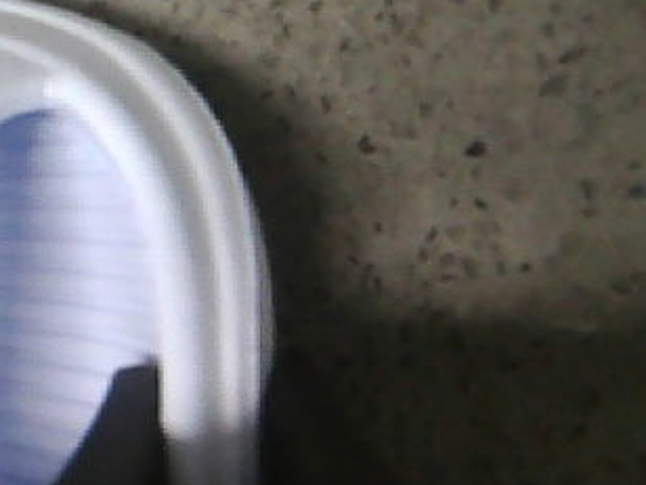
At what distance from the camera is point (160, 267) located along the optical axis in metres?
0.109

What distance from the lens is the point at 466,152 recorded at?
0.433 ft

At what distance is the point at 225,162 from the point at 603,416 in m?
0.053

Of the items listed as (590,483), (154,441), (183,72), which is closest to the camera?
(154,441)

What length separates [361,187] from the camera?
0.136 m

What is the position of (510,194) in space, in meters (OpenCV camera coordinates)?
(0.023, -0.006, 0.130)

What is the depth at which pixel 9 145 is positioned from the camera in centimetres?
12.8

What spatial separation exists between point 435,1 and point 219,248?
4.7 cm

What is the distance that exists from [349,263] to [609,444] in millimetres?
37

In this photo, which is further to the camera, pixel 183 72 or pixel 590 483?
pixel 183 72

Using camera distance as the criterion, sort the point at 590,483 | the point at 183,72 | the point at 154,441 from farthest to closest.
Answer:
the point at 183,72, the point at 590,483, the point at 154,441

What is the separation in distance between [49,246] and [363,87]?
0.046m

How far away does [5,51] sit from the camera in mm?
129

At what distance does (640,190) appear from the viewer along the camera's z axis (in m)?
0.125

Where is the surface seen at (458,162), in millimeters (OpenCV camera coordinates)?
(17, -10, 132)

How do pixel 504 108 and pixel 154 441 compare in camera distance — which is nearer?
pixel 154 441

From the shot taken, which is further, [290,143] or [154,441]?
[290,143]

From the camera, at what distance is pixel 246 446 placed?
10.1cm

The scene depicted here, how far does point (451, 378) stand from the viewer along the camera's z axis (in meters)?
0.131

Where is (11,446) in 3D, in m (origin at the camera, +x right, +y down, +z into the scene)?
(-0.038, 0.025, 0.126)

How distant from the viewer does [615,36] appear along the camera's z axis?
4.99 inches

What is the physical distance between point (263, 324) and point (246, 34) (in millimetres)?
49
